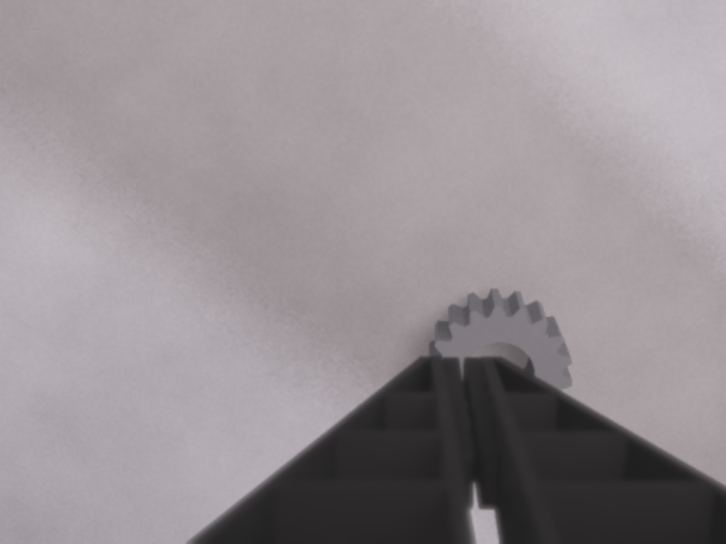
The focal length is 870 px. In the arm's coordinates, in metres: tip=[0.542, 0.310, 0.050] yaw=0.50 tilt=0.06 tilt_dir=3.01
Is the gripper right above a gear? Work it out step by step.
Gear: pixel (510, 328)
Where the gripper would land: (452, 250)
Gap right in the picture ≈ 0.012 m
Gap up in the picture ≈ -0.013 m
Picture right, in the arm's axes = (cos(yaw), sin(yaw)) = (cos(0.50), sin(0.50)) = (0.878, 0.479)
Picture up, in the arm's axes = (-sin(yaw), cos(yaw)) = (-0.479, 0.878)
Move = gap right × picture right + gap up × picture up = 0.012 × (0.878, 0.479) + (-0.013) × (-0.479, 0.878) = (0.017, -0.006) m
Goal = tip + move = (0.542, 0.310) + (0.017, -0.006) = (0.559, 0.304) m
Length of the move = √(0.017² + (-0.006)²) = 0.018 m
Lined up (within 0.02 m)? 0.018 < 0.02, so yes
